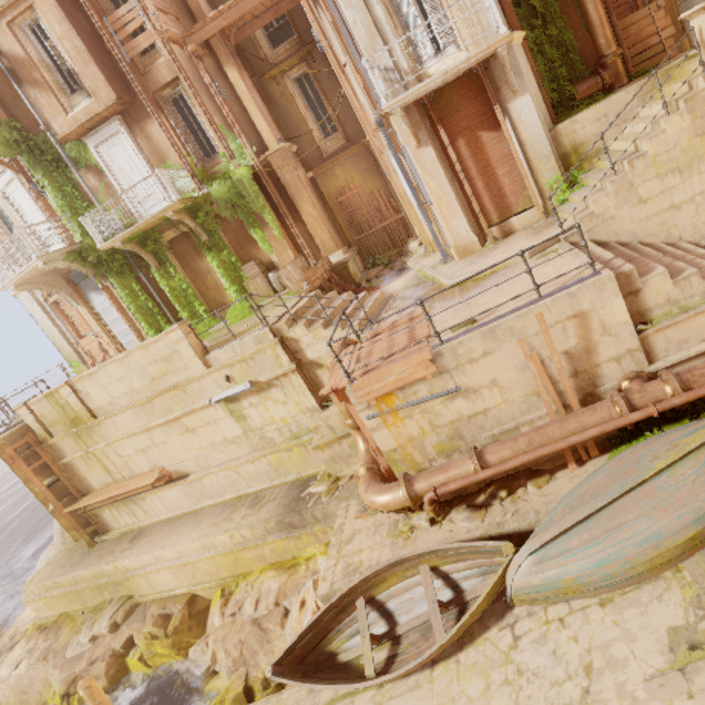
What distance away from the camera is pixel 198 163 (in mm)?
18227

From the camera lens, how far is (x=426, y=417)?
9.73 m

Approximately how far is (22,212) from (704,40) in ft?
76.2

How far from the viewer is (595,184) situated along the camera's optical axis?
10.5 metres

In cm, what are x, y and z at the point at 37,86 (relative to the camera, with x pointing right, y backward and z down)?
(-1071, -1751, -916)

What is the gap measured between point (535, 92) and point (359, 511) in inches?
451

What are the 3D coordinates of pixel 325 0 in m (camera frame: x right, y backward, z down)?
(-0.66, -12.53, -9.19)

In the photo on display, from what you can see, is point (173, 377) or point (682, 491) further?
point (173, 377)

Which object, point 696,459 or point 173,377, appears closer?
point 696,459

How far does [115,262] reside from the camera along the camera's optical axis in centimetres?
1960

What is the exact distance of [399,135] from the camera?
13.1 m

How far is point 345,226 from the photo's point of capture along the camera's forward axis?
19.7 m

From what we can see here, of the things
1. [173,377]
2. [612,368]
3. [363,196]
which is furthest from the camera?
[363,196]

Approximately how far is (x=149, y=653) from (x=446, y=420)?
12527mm

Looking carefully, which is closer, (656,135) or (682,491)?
(682,491)

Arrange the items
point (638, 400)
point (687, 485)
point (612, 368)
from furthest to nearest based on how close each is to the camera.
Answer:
1. point (612, 368)
2. point (638, 400)
3. point (687, 485)

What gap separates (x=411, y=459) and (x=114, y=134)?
16.0m

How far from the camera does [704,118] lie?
9538 millimetres

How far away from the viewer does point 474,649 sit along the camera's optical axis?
8256mm

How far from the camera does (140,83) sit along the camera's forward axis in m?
17.3

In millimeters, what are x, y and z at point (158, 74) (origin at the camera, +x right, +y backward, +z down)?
(-6624, -17239, -9646)

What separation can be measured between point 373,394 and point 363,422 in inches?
27.3

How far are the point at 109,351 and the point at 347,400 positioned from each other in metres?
16.1
